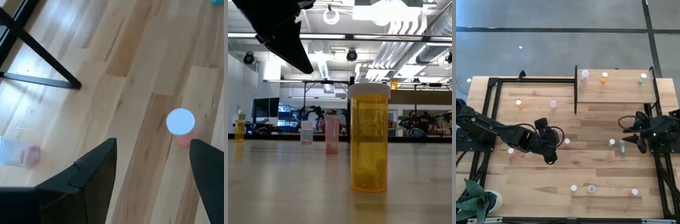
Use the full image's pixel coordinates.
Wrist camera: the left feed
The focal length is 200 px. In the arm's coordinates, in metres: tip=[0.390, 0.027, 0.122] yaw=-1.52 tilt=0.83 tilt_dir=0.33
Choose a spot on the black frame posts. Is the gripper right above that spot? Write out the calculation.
Black frame posts: pixel (44, 51)
Spot straight below the gripper: (183, 179)
Error right in the picture ≈ -0.141 m
Error up in the picture ≈ 0.139 m
Picture right, in the arm's axes = (cos(yaw), sin(yaw)) = (cos(-1.52), sin(-1.52)) = (0.051, -0.999)
Picture up, in the arm's axes = (-sin(yaw), cos(yaw)) = (0.999, 0.051)
Move = error right × picture right + error up × picture up = -0.141 × (0.051, -0.999) + 0.139 × (0.999, 0.051) = (0.132, 0.148) m
Goal = tip + move = (0.390, 0.027) + (0.132, 0.148) = (0.522, 0.175) m
Length of the move = √(0.132² + 0.148²) = 0.198 m
Lined up (within 0.02 m)? 0.198 ≥ 0.02, so no
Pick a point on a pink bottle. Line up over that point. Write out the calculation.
Pink bottle: pixel (180, 124)
Spot straight below the gripper: (183, 179)
Error right in the picture ≈ 0.008 m
Error up in the picture ≈ 0.041 m
Picture right, in the arm's axes = (cos(yaw), sin(yaw)) = (cos(-1.52), sin(-1.52)) = (0.051, -0.999)
Picture up, in the arm's axes = (-sin(yaw), cos(yaw)) = (0.999, 0.051)
Move = error right × picture right + error up × picture up = 0.008 × (0.051, -0.999) + 0.041 × (0.999, 0.051) = (0.041, -0.006) m
Goal = tip + move = (0.390, 0.027) + (0.041, -0.006) = (0.431, 0.021) m
Length of the move = √(0.041² + (-0.006)²) = 0.041 m
Lined up before the move (within 0.02 m)? 0.041 ≥ 0.02, so no
